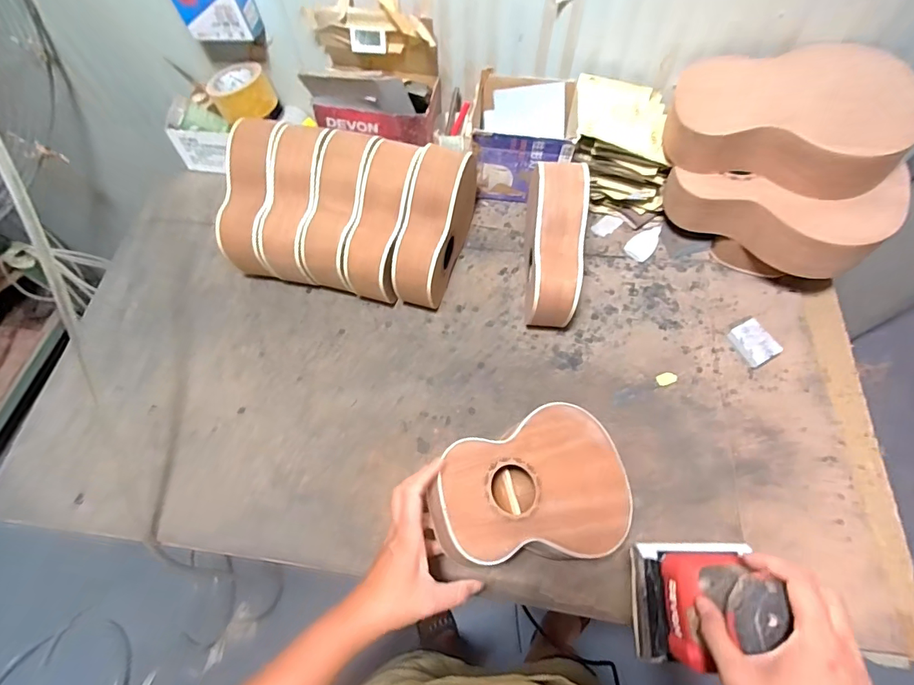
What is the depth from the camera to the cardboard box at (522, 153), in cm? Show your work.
Edge pixels: (523, 77), (523, 202)
Actual span across the line of sight ≈ 22.2 cm
Span in the image = 202 - 77 = 125 px
Focal length ≈ 450 px
Depth = focal length · actual span / span in the image = 450 · 22.2 / 125 = 79.9 cm
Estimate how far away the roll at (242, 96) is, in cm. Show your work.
Edge pixels: (233, 64), (261, 118)
Actual span across the line of sight ≈ 10.9 cm
Span in the image = √((261 - 233)² + (118 - 64)²) = 61 px
Depth = focal length · actual span / span in the image = 450 · 10.9 / 61 = 80.4 cm
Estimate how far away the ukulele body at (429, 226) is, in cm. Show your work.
Edge pixels: (456, 152), (415, 305)
Actual span across the line of sight ≈ 24.5 cm
Span in the image = √((456 - 415)² + (305 - 152)²) = 158 px
Depth = focal length · actual span / span in the image = 450 · 24.5 / 158 = 69.8 cm
